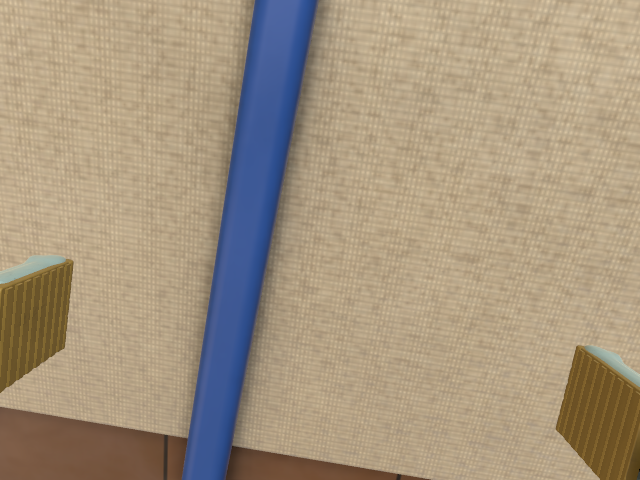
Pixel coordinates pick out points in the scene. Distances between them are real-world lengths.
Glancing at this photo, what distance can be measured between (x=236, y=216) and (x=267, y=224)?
0.047 ft

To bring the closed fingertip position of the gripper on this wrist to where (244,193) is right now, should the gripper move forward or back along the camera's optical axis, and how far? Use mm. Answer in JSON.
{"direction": "forward", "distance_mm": 51}

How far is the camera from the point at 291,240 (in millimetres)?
268

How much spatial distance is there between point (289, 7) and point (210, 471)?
24.6 cm

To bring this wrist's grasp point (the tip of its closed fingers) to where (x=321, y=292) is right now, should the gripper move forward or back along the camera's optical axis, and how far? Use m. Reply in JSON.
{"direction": "forward", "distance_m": 0.081}

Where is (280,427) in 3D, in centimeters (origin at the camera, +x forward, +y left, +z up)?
(31.3, 2.2, -10.5)

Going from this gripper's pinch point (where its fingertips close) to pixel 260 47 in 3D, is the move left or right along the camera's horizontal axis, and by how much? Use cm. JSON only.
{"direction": "left", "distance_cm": 2.4}

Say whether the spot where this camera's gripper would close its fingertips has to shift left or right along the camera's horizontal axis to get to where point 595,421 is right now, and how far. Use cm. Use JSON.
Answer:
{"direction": "right", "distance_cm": 8.7}

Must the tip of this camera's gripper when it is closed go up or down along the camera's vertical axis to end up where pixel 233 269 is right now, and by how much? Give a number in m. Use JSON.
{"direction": "up", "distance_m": 0.023}

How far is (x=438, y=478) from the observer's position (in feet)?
1.04

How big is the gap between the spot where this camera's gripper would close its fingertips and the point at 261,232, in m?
0.08

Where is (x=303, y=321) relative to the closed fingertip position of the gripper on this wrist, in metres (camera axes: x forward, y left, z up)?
(0.088, 0.008, -0.005)

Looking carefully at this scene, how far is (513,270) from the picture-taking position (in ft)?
0.86

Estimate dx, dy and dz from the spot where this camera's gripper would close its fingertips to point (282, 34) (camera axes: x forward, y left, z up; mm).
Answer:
(24, 15, 118)

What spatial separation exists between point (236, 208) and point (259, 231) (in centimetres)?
1.5

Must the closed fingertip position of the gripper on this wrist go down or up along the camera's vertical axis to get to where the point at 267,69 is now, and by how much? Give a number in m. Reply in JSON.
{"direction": "up", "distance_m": 0.106}

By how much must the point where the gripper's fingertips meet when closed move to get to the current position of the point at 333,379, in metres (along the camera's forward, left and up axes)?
(0.100, -0.007, -0.037)

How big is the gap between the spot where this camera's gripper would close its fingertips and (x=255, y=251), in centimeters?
7.6

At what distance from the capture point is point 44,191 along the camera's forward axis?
0.889ft

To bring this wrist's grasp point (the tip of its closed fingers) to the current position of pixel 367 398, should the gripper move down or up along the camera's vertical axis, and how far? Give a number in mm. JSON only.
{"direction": "down", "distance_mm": 48}
